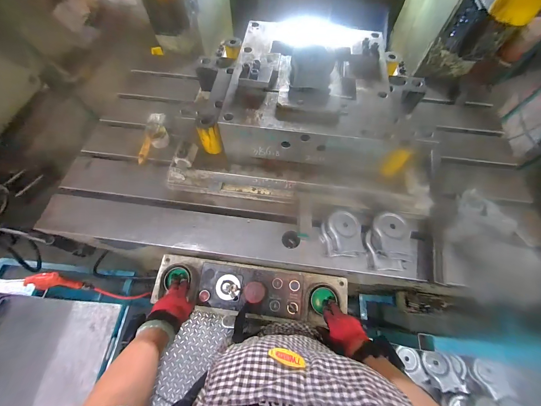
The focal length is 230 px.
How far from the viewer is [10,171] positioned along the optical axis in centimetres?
173.4

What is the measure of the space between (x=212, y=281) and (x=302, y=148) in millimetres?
450

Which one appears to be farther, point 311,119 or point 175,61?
point 175,61

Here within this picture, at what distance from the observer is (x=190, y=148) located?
0.60 meters

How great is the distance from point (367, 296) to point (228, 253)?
0.67 meters

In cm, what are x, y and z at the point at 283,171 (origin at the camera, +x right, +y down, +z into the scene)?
(3.4, -8.4, 60.9)

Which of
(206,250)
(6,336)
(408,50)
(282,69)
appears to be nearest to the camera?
(282,69)

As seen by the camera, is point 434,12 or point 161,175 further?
point 434,12

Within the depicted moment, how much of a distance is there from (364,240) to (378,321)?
4.471 feet

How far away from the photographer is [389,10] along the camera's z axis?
126.1 centimetres

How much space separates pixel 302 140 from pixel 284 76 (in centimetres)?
20.4

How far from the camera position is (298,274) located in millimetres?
689

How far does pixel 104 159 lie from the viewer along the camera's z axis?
2.618ft

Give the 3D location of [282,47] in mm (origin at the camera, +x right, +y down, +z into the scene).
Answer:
(33, -430, 635)

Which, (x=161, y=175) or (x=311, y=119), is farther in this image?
(x=161, y=175)

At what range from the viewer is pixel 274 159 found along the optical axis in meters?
0.59

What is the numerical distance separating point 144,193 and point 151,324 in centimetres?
43.3

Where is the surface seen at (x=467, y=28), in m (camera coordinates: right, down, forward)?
(0.378, -0.335, 0.440)

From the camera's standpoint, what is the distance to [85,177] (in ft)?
2.56

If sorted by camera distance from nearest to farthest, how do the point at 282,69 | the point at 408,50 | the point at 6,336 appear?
the point at 282,69 < the point at 6,336 < the point at 408,50

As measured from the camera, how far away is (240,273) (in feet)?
2.24

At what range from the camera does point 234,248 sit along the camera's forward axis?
68.5 cm

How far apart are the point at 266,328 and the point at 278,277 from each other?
19.1 centimetres
